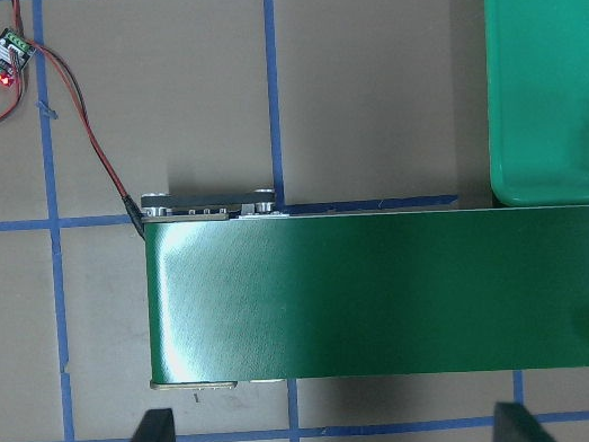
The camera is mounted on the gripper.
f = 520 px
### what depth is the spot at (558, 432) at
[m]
0.557 metres.

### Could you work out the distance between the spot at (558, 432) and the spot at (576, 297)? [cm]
17.9 centimetres.

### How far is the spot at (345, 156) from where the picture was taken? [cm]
54.9 centimetres.

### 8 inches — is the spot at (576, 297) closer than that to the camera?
No.

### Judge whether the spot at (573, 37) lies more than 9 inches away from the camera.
Yes.

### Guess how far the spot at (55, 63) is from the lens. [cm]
54.4 centimetres.

